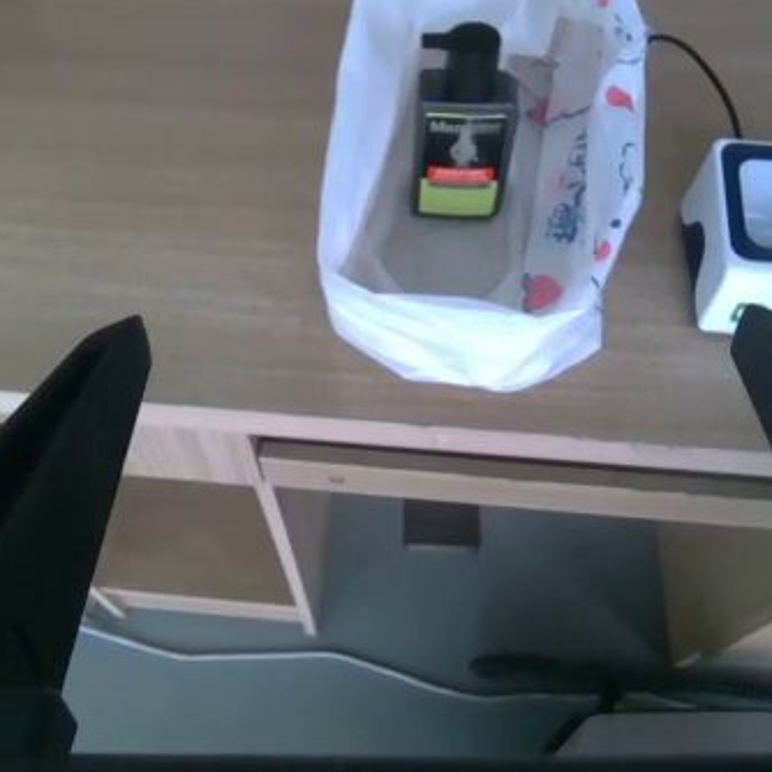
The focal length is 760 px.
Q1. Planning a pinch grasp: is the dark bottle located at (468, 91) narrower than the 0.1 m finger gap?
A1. Yes

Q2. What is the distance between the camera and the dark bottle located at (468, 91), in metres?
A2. 0.438 m

